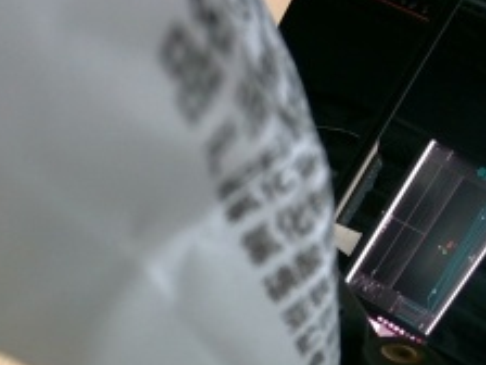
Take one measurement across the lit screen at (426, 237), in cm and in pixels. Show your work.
Real span ~ 33.1 cm
Endpoints: (386, 209), (473, 270)
Span in pixels = sqrt((473 - 386)**2 + (270 - 209)**2) = 106 px
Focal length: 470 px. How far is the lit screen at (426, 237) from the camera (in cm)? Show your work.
Distance from the camera = focal length * real span / span in pixels = 470 * 33.1 / 106 = 146.8 cm
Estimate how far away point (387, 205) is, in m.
1.453
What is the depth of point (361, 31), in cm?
167.6
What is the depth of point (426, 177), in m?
1.425
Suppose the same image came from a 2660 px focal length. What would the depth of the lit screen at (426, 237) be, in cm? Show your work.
Distance from the camera = focal length * real span / span in pixels = 2660 * 33.1 / 106 = 830.6 cm
